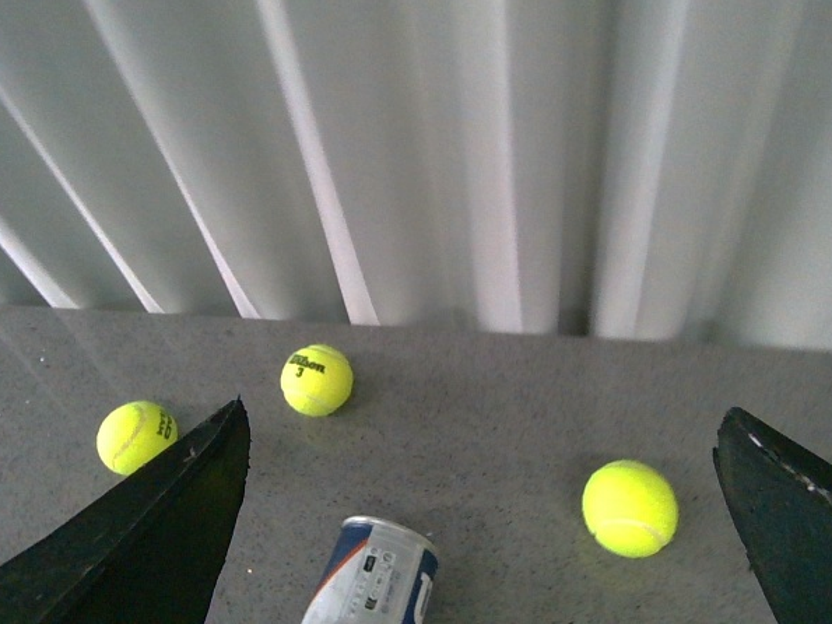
[INFO] the ball @ <631, 512> side relative to gripper (left/right): right
[INFO] measured fingertip distance to the can: 30.7cm
